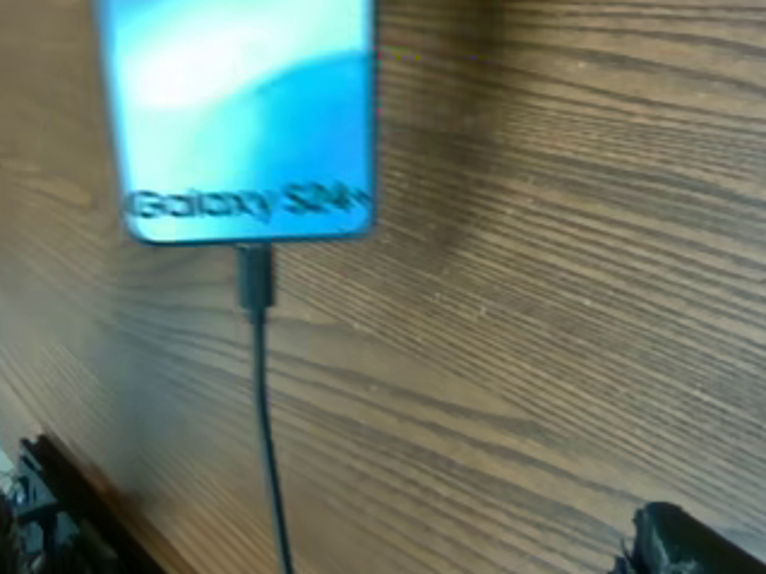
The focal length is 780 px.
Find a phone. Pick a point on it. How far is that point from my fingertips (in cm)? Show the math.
Where the fingertips would meet: at (338, 539), depth ~ 9.5 cm
Phone: at (234, 20), depth ~ 21.2 cm
Ahead = object depth - fingertip depth = 21.2 - 9.5 = 11.7 cm
Right of the fingertips ~ -2.9 cm
Down from the fingertips ~ -9.8 cm
Straight-line distance = sqrt(ahead**2 + right**2 + down**2) = sqrt(11.7**2 + (-2.9)**2 + (-9.8)**2) = 15.5 cm
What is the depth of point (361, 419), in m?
0.335
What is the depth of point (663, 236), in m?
0.233
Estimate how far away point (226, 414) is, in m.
0.413
